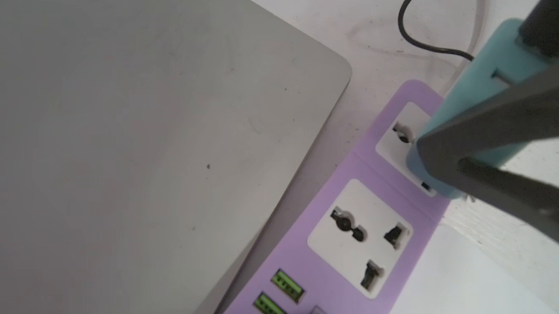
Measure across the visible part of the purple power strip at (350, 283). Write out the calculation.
Real size ≈ 4.5 cm
Opposite edges: (286, 233), (388, 313)
Size in pixels = √((388 − 286)² + (313 − 233)²) = 130 px
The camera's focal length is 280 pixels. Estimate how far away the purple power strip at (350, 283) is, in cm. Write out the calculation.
Depth = focal length × real size / size in pixels = 280 × 4.5 / 130 = 9.7 cm
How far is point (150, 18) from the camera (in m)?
0.155
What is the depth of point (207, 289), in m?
0.117
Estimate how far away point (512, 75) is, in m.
0.089
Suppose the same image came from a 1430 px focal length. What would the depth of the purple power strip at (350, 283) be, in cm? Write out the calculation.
Depth = focal length × real size / size in pixels = 1430 × 4.5 / 130 = 49.5 cm
